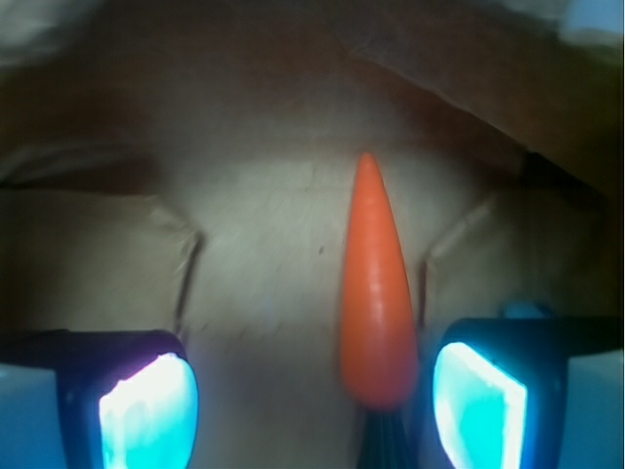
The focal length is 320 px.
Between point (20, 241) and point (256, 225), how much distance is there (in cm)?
10.9

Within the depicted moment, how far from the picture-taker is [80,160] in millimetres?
135

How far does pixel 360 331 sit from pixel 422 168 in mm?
73

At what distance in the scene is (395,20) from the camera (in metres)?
0.080

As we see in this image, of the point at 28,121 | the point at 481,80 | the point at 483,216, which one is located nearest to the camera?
the point at 481,80

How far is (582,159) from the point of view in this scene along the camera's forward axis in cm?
7.4

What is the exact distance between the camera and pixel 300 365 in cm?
13.4

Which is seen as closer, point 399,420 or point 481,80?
point 481,80

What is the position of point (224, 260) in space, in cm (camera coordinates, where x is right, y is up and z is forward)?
(-3.1, -0.9, 13.8)

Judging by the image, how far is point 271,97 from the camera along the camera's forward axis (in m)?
0.124

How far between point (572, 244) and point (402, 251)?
6.8 centimetres

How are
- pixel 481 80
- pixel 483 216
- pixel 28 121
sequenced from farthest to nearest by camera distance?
pixel 483 216 → pixel 28 121 → pixel 481 80

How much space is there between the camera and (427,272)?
0.133 meters

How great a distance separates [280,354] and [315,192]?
0.070 metres

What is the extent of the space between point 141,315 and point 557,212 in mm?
178

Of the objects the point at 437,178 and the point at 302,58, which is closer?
the point at 302,58

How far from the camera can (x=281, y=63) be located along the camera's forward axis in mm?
112

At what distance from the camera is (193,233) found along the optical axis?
13.6 cm

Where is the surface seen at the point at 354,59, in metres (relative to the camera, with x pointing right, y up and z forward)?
(0.019, 0.060, 0.105)

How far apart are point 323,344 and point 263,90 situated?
0.105 m

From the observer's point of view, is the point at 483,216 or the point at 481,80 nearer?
the point at 481,80

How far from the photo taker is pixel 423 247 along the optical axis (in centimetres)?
13.4

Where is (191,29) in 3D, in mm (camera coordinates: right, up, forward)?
(-33, 67, 98)
